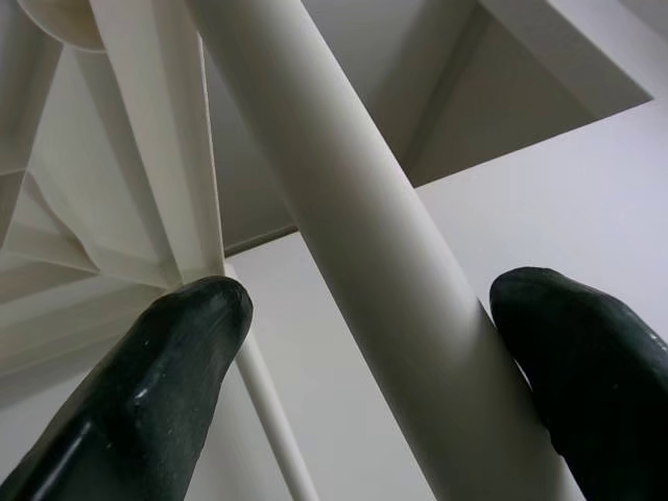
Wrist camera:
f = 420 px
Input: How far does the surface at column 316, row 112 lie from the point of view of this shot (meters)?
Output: 0.088 m
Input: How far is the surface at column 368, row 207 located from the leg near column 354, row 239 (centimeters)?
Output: 0.7 cm
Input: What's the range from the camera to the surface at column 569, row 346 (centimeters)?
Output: 7.0 cm
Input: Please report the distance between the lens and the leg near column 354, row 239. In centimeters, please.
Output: 8.1 cm
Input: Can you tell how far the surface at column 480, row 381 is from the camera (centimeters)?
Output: 7.5 cm
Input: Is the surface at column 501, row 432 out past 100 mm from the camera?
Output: no
